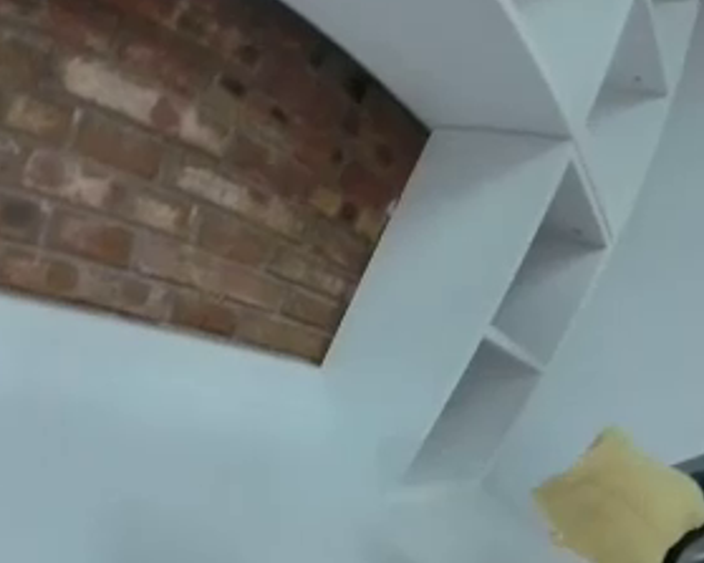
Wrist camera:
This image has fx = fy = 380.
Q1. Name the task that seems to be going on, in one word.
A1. Cleaning

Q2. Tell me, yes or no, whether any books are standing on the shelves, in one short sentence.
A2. No, the shelves in view have no books on them.

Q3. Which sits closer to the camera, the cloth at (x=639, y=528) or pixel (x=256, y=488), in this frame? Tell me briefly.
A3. The cloth at (x=639, y=528) is closest.

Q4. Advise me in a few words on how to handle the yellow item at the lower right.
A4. Hold it firmly and wipe gently.

